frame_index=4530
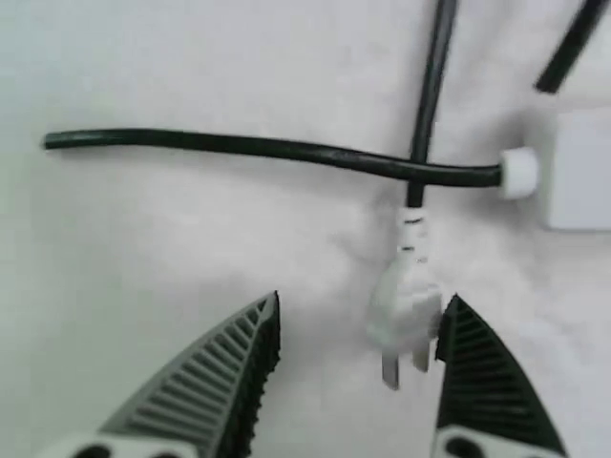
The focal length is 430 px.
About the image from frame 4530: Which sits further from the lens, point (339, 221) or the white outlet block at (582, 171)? Point (339, 221).
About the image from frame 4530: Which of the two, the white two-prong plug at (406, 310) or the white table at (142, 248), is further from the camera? The white table.
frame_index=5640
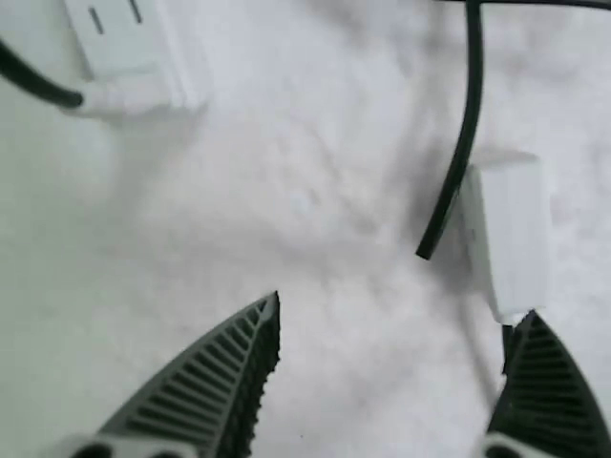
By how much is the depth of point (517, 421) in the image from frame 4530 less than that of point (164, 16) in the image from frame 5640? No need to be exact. 61 mm.
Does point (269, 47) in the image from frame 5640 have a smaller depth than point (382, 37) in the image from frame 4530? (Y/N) N.
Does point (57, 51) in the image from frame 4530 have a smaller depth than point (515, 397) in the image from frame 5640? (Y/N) N.
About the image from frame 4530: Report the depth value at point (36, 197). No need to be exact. Approximately 159 mm.
